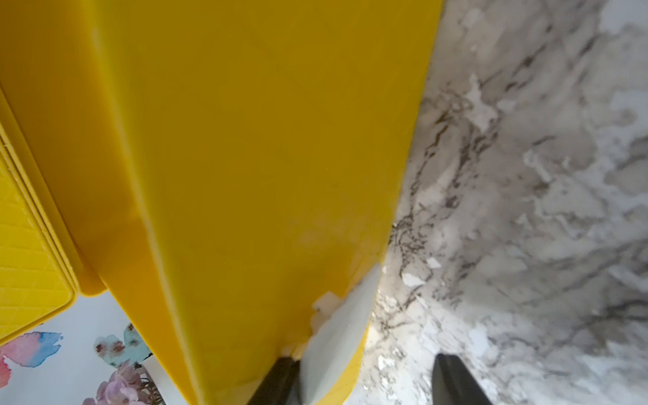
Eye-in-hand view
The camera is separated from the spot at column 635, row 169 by 6.0 centimetres.
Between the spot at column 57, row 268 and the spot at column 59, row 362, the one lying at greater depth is the spot at column 59, row 362.
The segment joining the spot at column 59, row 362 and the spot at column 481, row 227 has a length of 69.1 centimetres.
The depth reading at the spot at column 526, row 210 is 8.0 centimetres.
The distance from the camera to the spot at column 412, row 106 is 8.8 centimetres.
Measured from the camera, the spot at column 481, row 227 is 9.1 centimetres away.
